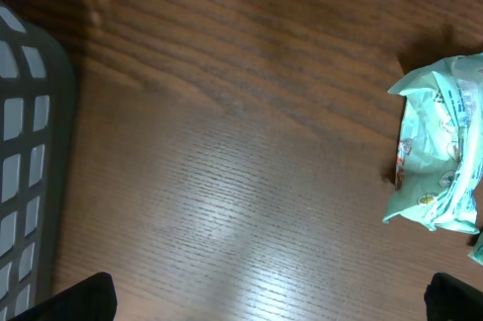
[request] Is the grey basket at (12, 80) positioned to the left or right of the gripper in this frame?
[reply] Hmm, left.
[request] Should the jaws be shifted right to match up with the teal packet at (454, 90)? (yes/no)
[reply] yes
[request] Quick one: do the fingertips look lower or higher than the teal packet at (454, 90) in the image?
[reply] In the image, the fingertips appear lower than the teal packet at (454, 90).
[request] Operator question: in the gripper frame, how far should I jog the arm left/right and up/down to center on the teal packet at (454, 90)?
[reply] It's 0.107 meters to the right and 0.037 meters up in the gripper's frame.
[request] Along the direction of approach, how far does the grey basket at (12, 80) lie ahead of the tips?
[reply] 0.093 meters along the approach axis.
